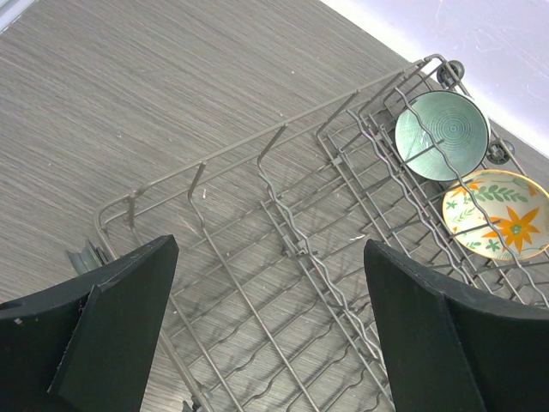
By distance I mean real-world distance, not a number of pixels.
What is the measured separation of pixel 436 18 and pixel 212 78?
35.6 cm

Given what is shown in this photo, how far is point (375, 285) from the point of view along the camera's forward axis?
0.135 meters

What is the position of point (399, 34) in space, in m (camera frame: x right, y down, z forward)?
(0.200, -0.276, 0.533)

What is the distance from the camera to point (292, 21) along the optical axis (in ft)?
1.551

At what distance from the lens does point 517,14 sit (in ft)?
1.506

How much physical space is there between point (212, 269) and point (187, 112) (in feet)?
0.574

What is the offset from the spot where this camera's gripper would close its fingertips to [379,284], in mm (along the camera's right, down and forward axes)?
(42, 13, -21)

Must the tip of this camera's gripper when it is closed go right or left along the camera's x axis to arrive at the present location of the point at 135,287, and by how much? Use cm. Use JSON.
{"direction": "left", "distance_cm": 4.2}

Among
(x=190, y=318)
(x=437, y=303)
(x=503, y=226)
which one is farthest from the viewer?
(x=503, y=226)

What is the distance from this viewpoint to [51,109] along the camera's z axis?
319 millimetres

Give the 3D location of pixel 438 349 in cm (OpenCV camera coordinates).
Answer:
(4.1, 3.6, 8.3)

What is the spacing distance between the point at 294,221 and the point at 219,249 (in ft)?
0.297

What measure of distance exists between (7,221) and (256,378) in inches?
10.11

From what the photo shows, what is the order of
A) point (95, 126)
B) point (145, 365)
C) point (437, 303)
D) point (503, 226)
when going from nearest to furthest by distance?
1. point (437, 303)
2. point (145, 365)
3. point (95, 126)
4. point (503, 226)

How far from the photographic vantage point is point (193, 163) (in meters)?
0.346

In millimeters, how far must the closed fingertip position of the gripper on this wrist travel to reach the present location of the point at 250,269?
197

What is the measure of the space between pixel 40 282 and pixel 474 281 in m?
0.492

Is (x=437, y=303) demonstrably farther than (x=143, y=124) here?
No

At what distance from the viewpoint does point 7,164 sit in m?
0.291

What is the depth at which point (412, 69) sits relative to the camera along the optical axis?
20.98 inches

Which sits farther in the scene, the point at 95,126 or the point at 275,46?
the point at 275,46

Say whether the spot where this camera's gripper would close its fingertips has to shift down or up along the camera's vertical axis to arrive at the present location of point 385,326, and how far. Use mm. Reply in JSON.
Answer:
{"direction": "down", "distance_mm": 26}

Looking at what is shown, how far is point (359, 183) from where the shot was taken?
0.421 m

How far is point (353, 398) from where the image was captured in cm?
33.6

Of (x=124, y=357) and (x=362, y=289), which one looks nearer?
(x=124, y=357)

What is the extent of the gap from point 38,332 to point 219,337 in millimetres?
265

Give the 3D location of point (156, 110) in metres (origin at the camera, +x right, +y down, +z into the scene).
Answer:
(-0.126, -0.104, 0.357)
